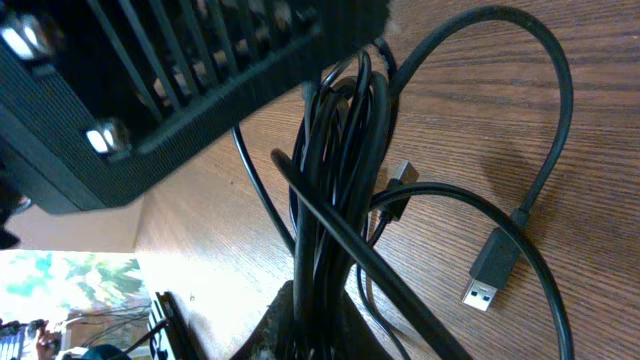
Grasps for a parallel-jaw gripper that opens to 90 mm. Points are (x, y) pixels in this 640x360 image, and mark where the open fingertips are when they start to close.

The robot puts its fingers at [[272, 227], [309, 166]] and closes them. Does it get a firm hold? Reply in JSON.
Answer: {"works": true}

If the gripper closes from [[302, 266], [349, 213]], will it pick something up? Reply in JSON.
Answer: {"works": true}

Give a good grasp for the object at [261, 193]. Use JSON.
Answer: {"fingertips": [[286, 223], [307, 193]]}

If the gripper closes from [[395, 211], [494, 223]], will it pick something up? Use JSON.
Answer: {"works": true}

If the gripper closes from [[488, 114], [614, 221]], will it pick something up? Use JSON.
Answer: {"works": false, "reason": "misses"}

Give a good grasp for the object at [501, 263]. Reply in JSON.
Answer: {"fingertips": [[405, 227], [475, 235]]}

